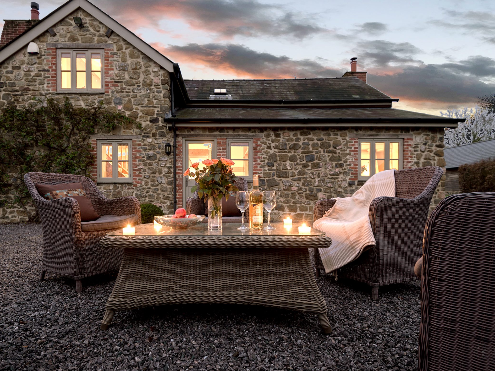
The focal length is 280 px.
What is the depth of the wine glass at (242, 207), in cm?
203.5
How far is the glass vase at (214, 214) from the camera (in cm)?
203.5
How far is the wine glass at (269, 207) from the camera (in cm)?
200.0
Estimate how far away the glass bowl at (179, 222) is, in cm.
196.5
